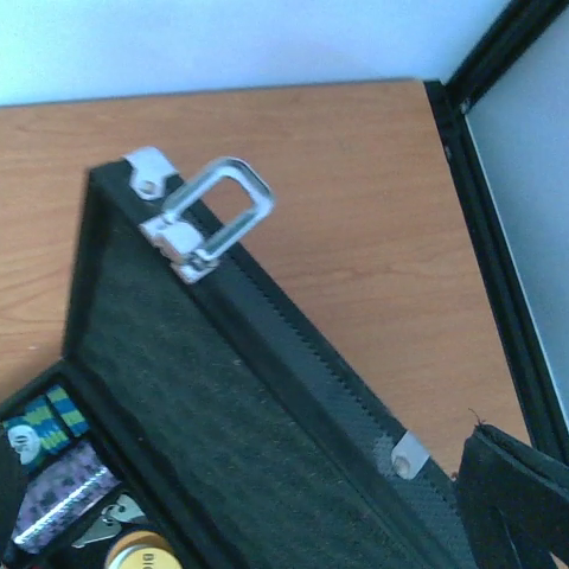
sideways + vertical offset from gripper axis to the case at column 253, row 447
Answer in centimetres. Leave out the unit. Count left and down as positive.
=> (-0.7, 8.3)
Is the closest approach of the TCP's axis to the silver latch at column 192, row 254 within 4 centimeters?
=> yes
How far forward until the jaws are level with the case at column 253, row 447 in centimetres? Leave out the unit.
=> 8.3
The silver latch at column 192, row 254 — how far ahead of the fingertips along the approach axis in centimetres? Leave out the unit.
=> 8.0
